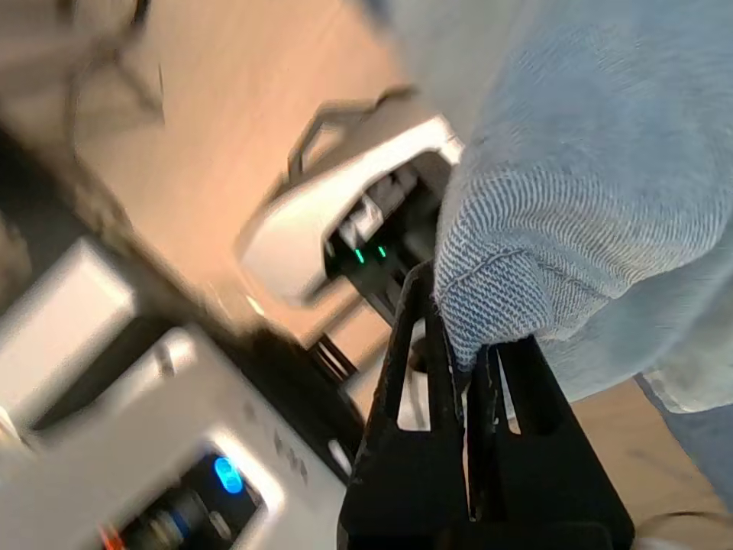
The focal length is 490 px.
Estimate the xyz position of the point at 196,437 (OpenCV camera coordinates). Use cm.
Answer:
(-9.9, 9.5, 29.8)

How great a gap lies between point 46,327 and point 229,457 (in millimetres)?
153

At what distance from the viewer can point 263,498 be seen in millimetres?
297

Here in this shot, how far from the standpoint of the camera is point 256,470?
30.1 centimetres

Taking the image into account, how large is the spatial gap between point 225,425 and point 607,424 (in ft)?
2.973

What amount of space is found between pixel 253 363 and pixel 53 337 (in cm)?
12.8

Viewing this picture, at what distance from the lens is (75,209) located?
0.341m

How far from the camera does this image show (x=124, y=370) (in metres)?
0.332

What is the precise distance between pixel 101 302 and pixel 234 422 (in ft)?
0.378

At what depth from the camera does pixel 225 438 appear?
0.985ft

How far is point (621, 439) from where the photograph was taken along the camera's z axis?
96.3cm

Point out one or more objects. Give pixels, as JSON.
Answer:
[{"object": "pants", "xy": [609, 191]}]

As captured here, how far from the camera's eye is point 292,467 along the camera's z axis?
31.8cm

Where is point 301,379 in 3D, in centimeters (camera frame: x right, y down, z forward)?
(-5.3, 8.6, 41.4)

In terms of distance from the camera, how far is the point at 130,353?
329 millimetres
